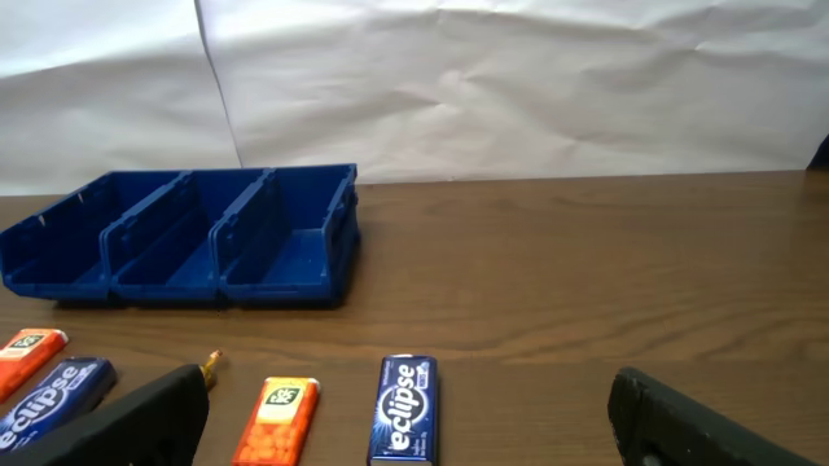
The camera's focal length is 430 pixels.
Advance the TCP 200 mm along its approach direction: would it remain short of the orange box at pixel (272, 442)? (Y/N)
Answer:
N
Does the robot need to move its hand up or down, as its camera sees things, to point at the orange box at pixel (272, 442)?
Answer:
down
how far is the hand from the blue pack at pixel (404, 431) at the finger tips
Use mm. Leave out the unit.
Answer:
169
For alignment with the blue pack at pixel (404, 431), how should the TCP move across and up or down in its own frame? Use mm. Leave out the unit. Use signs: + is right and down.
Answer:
(-6, 143)
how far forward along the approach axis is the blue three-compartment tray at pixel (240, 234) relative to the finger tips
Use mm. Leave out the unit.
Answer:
265
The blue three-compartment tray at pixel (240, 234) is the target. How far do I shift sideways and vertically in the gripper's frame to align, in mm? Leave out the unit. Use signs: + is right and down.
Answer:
(-162, 108)
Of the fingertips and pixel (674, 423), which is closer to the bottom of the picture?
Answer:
pixel (674, 423)
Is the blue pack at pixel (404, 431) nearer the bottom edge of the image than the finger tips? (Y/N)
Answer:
Y
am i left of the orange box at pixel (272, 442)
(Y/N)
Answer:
N
